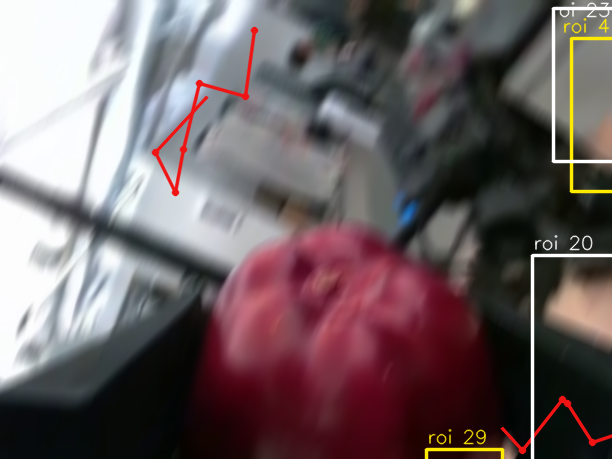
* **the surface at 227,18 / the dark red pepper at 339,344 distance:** 4.98 metres
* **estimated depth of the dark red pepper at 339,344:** 0.07 metres
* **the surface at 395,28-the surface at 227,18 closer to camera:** the surface at 395,28
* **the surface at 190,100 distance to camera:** 4.70 metres
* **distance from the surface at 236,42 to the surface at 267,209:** 1.93 metres
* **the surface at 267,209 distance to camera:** 5.14 metres
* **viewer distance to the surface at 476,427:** 0.08 metres
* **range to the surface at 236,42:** 4.50 metres
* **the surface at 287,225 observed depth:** 5.11 metres
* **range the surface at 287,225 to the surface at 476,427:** 5.04 metres
